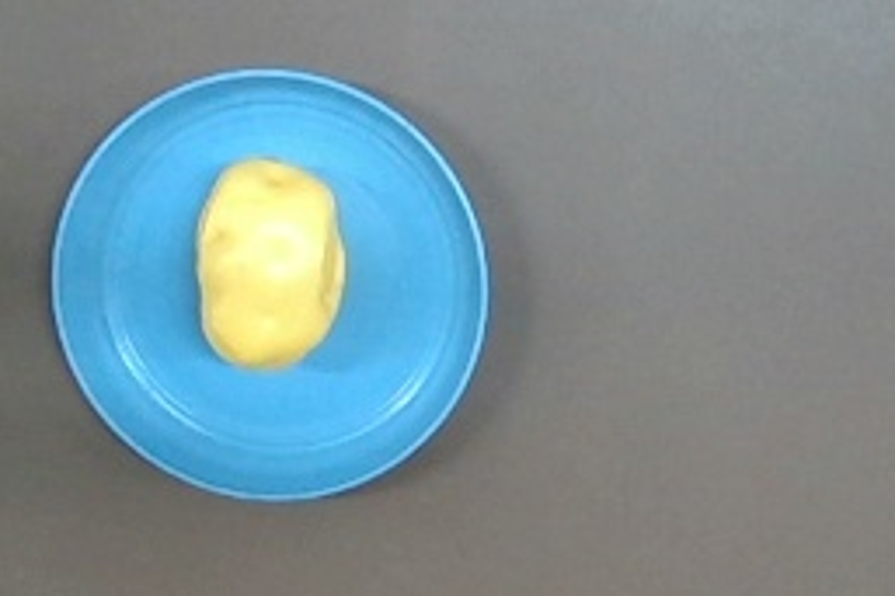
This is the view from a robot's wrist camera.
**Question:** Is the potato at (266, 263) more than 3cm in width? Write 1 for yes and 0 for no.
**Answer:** 1

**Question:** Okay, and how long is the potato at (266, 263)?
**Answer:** 9.1cm

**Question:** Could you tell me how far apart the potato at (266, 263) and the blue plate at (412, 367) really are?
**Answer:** 9.2cm

